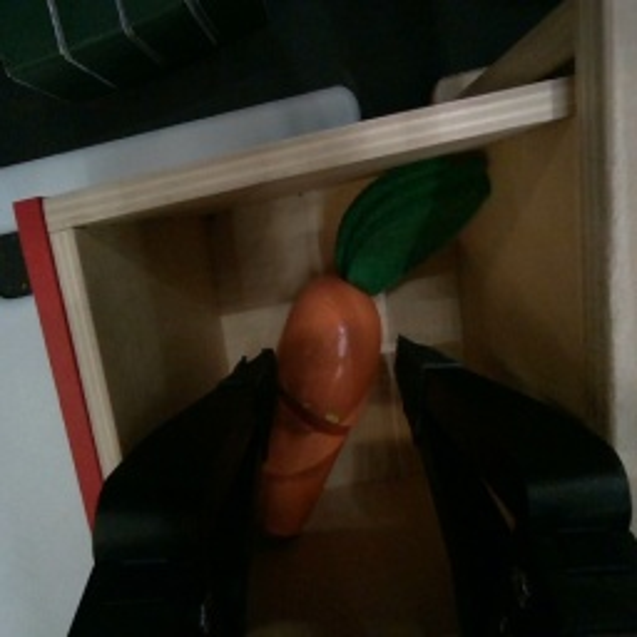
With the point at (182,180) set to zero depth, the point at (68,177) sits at 9 cm.
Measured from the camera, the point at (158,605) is 7 cm away.
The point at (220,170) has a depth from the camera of 9 cm.
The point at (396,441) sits 17 cm from the camera.
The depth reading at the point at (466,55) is 17 cm.
